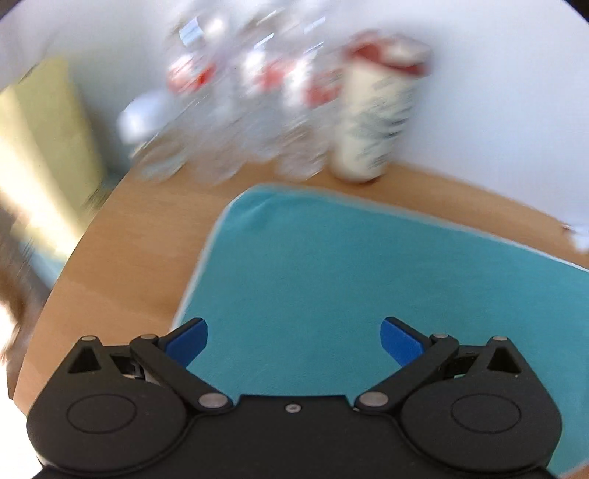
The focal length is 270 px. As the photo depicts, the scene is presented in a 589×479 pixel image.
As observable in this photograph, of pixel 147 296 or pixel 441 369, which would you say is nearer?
pixel 441 369

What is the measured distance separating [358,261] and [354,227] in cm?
5.1

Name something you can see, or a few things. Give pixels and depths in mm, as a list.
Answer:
- wooden table (128,235): 327 mm

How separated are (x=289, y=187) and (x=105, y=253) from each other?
0.917 ft

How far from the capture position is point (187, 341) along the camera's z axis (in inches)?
4.19

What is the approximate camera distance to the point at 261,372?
0.241 metres

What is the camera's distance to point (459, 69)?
0.743ft

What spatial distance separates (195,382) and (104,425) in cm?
2.9

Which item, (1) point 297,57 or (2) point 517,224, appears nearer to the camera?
(1) point 297,57

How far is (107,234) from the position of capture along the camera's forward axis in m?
0.325

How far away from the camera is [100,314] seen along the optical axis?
0.259 meters

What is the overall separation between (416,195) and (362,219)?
114 millimetres

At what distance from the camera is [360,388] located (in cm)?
23.5

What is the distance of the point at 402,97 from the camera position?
270 millimetres

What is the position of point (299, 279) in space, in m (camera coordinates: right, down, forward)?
(0.002, 0.033, 0.301)

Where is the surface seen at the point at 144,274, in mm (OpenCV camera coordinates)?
(-188, 31, 298)

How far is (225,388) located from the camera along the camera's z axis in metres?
0.229

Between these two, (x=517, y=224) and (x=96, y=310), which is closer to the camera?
(x=96, y=310)
